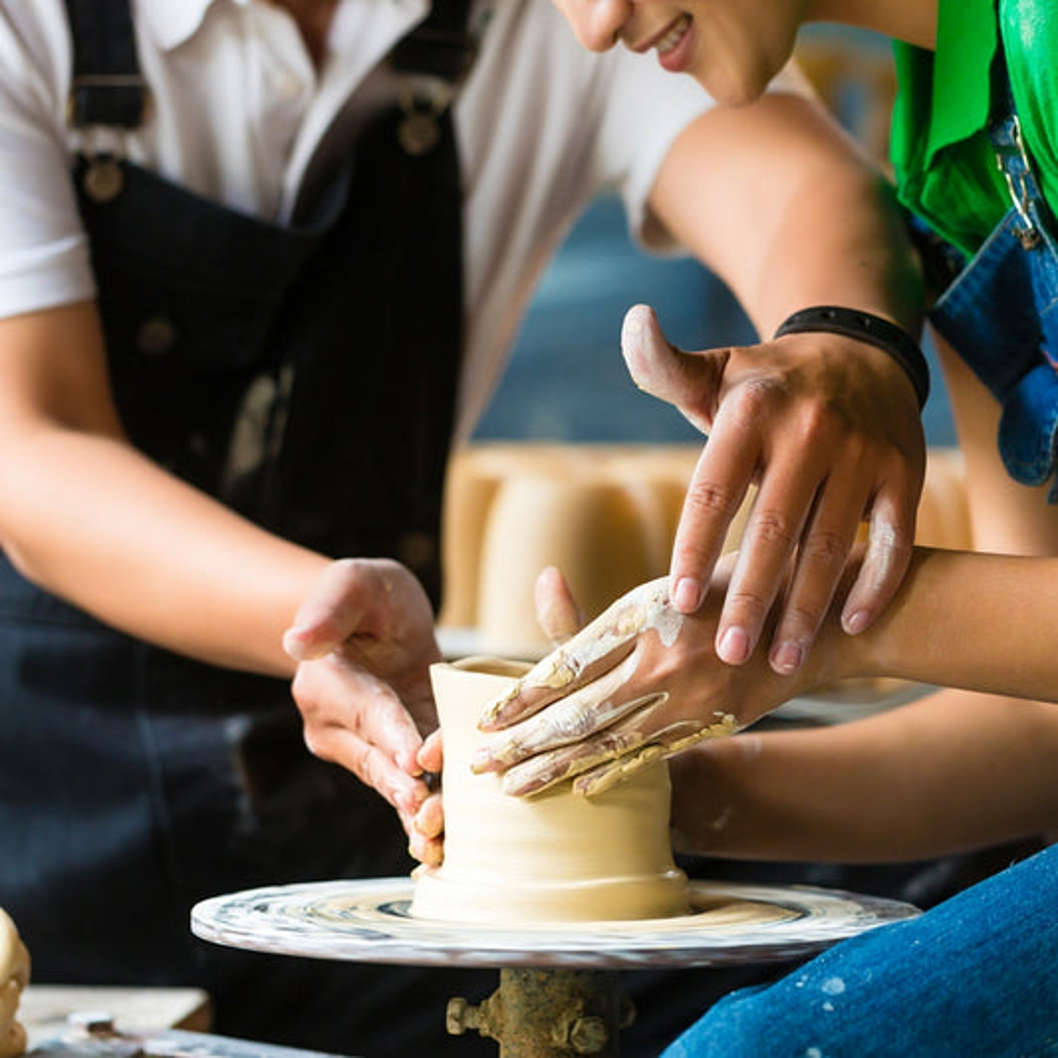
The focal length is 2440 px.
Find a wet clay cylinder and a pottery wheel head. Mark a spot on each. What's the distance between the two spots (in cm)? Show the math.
Wet clay cylinder: pixel (540, 832), depth ≈ 103.7 cm
Pottery wheel head: pixel (538, 943), depth ≈ 94.5 cm
Offset across the image ≈ 3.2 cm
Depth offset = 103.7 − 94.5 = 9.2 cm
Straight-line distance = √(offset across the image² + depth offset²) = √(3.2² + 9.2²) = 9.7 cm
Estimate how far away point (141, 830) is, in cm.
138.0
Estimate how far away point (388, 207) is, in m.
1.446
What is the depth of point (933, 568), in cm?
103.4
